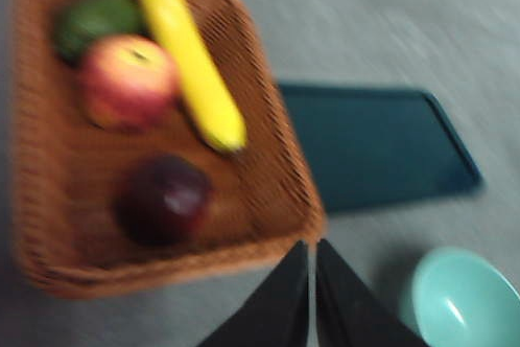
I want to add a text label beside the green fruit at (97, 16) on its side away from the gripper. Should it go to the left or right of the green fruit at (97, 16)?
left
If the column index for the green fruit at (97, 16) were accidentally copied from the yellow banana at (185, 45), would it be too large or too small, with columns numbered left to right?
too large
